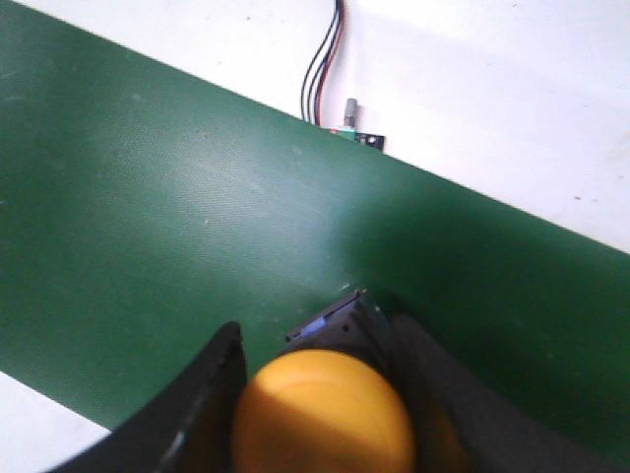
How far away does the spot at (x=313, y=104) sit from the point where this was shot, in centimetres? About 26.2 centimetres.
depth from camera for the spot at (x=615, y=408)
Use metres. About 0.174 metres.
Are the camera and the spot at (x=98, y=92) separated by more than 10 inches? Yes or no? No.
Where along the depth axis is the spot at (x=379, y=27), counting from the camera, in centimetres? About 26.0 centimetres.
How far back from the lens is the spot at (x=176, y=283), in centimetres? About 19.8 centimetres.
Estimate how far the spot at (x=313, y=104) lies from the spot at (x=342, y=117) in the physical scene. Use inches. About 0.7 inches.
